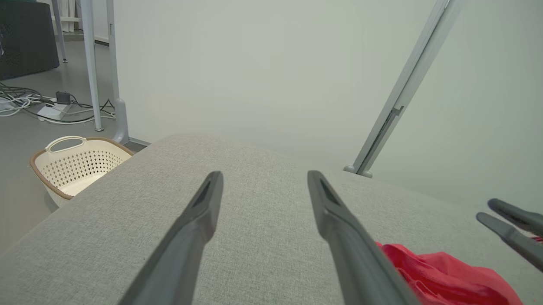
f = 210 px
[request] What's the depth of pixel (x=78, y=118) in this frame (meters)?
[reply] 1.152 meters
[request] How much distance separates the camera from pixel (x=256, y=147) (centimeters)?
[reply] 49.8 centimeters
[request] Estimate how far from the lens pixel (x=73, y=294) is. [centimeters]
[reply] 17.0 centimeters
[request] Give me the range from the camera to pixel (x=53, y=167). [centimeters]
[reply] 68.1 centimeters
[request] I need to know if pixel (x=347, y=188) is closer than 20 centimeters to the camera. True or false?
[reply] false
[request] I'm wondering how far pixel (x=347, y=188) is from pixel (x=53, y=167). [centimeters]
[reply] 92.5 centimeters
